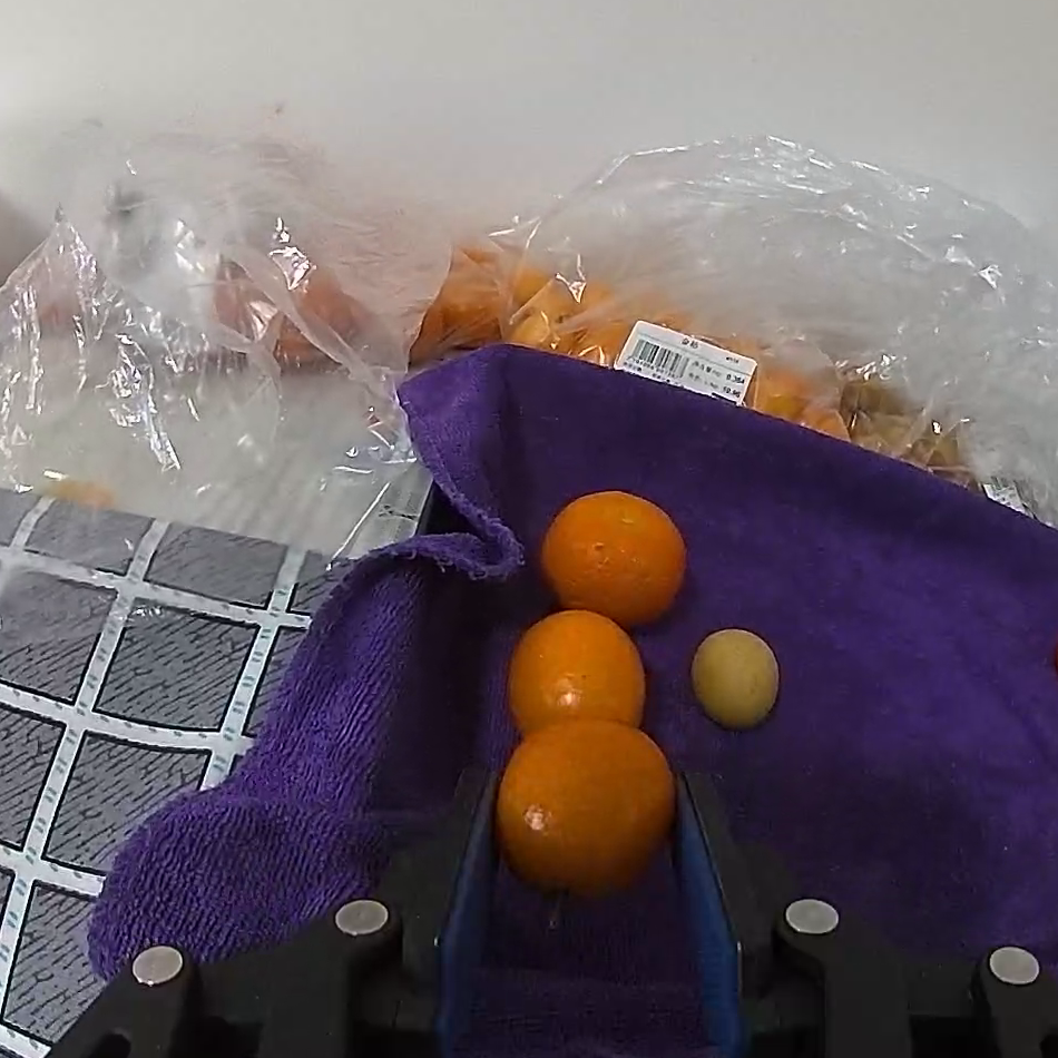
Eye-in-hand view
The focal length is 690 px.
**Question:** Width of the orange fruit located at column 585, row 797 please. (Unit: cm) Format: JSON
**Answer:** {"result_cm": 2.9}

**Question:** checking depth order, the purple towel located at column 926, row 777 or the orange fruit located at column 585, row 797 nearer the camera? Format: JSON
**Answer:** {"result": "orange fruit"}

